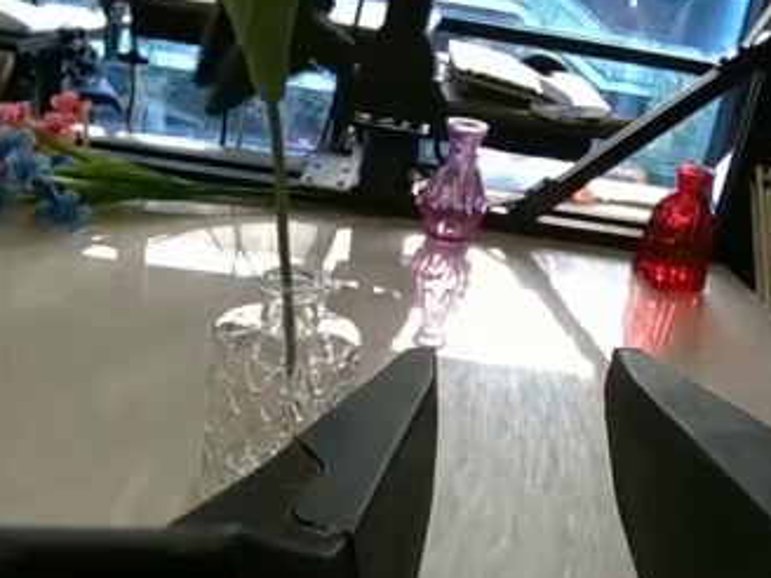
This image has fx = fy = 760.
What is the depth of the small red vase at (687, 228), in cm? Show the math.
Actual size ≈ 5.8 cm
Edges: (649, 220), (711, 234)
Size in the image = √((711 - 649)² + (234 - 220)²) = 64 px
Distance = focal length × actual size / size in the image = 760 × 5.8 / 64 = 68.9 cm
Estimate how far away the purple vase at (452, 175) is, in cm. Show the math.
Actual size ≈ 11.6 cm
Edges: (451, 241), (454, 118)
Size in the image = √((454 - 451)² + (241 - 118)²) = 123 px
Distance = focal length × actual size / size in the image = 760 × 11.6 / 123 = 71.7 cm
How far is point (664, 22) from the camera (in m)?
2.81
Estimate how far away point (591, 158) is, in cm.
78.0
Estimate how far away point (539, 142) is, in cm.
114.2
